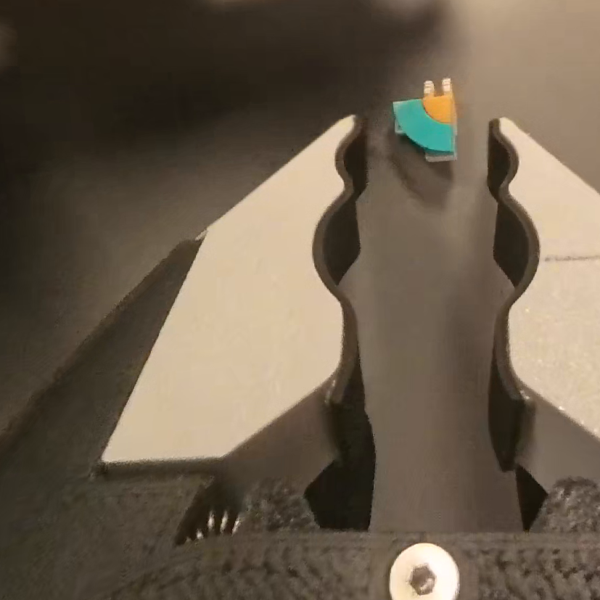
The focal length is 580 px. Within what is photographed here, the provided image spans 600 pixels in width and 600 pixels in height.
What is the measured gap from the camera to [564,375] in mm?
70

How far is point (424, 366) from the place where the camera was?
14.6 cm

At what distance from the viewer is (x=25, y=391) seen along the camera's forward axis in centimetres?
16.1

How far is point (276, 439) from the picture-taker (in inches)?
2.88

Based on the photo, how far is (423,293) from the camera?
0.484 feet

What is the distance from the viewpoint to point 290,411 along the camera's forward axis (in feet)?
0.244

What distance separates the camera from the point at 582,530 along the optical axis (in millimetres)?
58

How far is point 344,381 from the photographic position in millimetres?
77

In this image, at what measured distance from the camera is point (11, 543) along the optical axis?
2.77 inches
